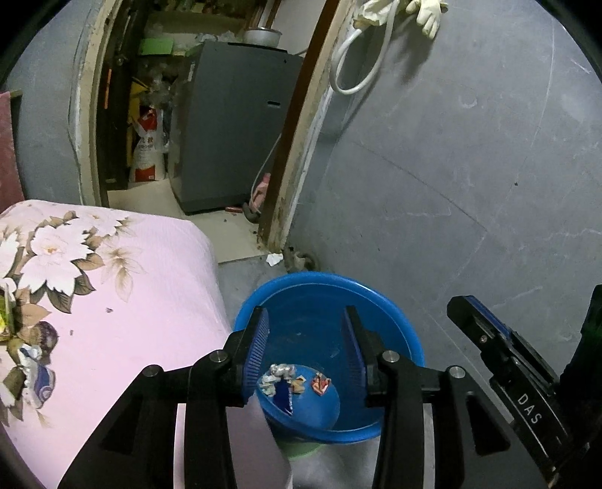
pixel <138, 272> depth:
185 millimeters
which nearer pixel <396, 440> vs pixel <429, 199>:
pixel <396, 440>
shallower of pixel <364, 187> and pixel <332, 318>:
pixel <332, 318>
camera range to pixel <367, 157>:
686 millimeters
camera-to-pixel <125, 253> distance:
190 millimeters
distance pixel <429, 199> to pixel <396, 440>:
630 millimeters
